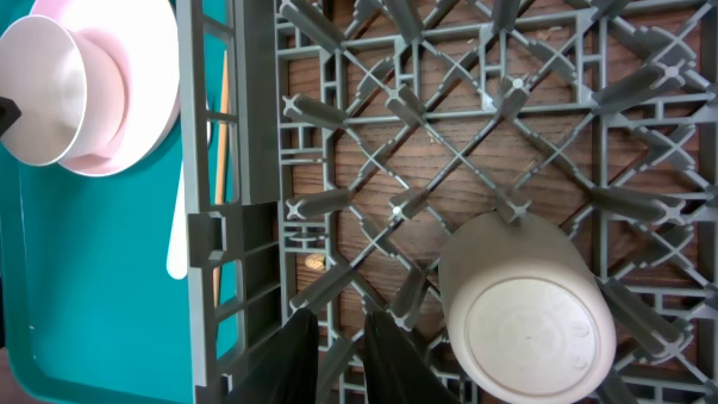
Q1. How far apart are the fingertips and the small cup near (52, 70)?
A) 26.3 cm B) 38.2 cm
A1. B

